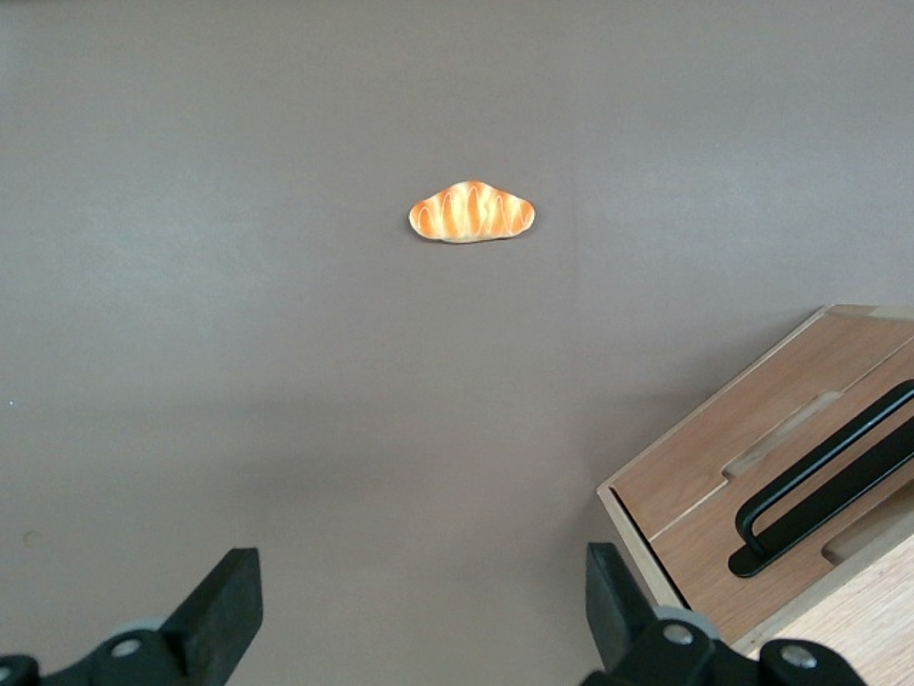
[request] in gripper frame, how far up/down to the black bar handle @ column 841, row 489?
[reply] 7.7 cm down.
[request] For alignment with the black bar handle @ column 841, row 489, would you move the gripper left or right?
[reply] Right.
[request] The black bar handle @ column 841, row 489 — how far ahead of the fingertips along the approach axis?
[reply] 20.3 cm.
